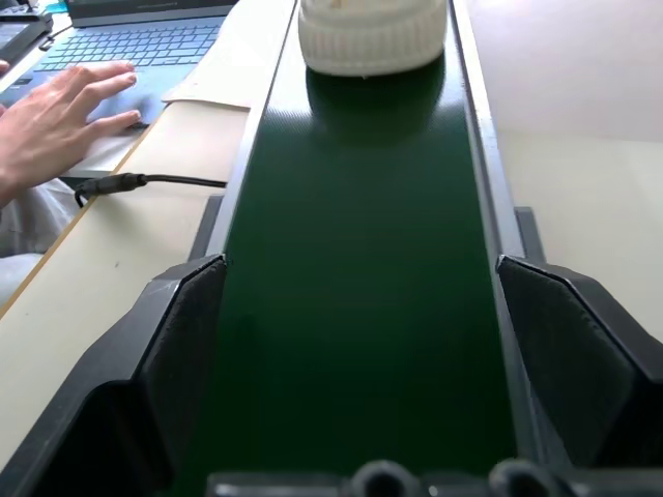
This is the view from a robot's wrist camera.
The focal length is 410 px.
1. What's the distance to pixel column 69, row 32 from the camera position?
It's 57.2 cm away.
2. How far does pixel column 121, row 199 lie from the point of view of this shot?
Close to 22.6 cm.
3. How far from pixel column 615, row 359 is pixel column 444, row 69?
It's about 15.1 cm.
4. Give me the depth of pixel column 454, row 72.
Maybe 17.6 cm.
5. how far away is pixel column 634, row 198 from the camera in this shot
Estimated at 19.4 cm.
